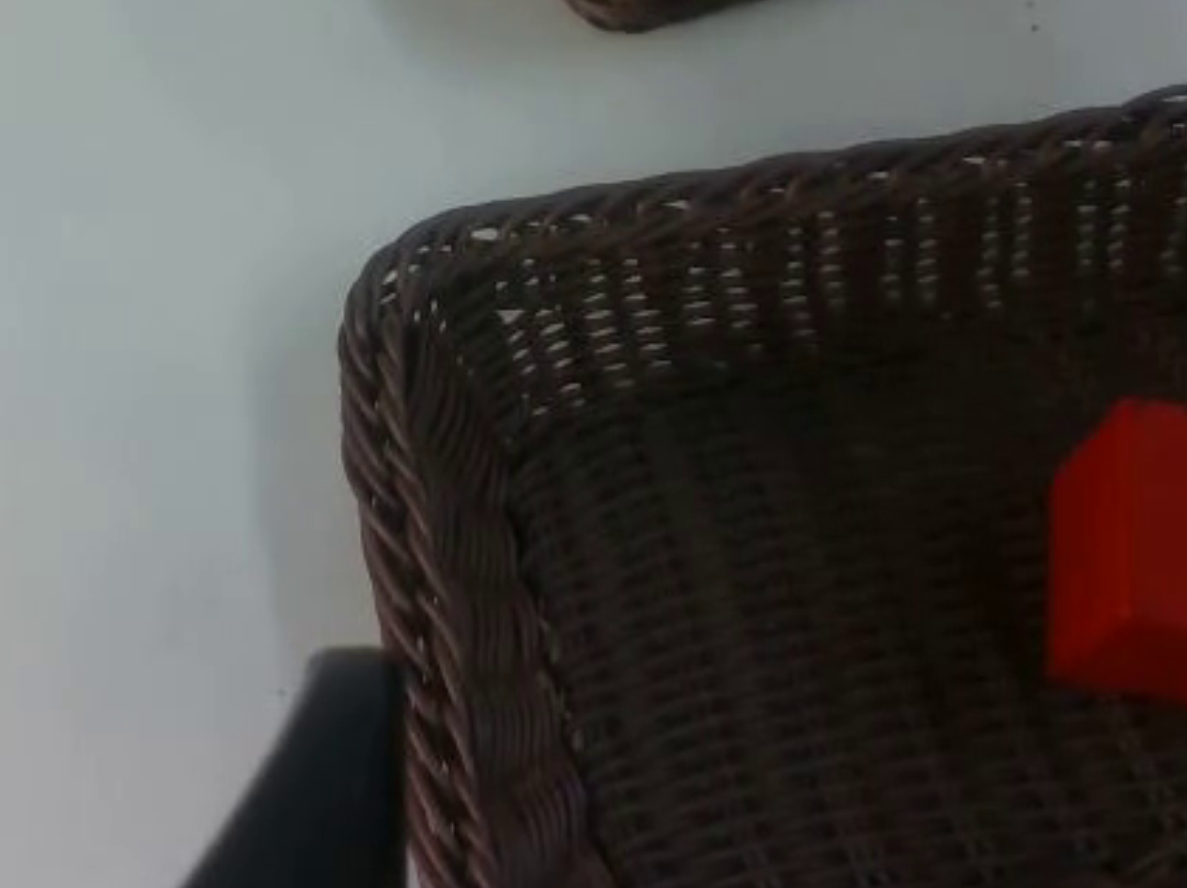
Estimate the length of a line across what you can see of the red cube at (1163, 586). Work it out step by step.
True span ≈ 6.4 cm
Endpoints: (1163, 404), (1163, 694)
Span in pixels = 694 - 404 = 290 px
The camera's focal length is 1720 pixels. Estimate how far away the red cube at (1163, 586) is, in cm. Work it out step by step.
Depth = focal length × true span / span in pixels = 1720 × 6.4 / 290 = 38.0 cm
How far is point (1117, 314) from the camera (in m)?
0.431
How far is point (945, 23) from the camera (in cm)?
49.0
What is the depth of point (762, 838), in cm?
37.8
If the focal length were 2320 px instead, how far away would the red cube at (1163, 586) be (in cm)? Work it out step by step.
Depth = focal length × true span / span in pixels = 2320 × 6.4 / 290 = 51.2 cm
